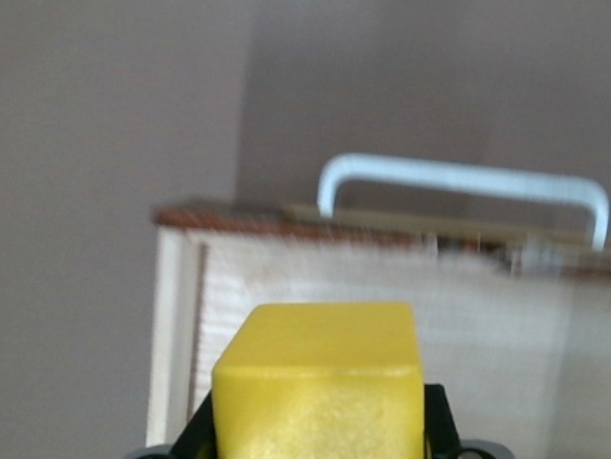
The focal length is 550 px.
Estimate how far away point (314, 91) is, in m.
0.417
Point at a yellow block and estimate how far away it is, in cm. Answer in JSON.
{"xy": [318, 428], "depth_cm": 12.9}
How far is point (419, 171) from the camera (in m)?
0.305
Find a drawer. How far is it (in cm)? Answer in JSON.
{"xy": [503, 322], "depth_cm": 35.7}
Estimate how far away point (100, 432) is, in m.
0.466
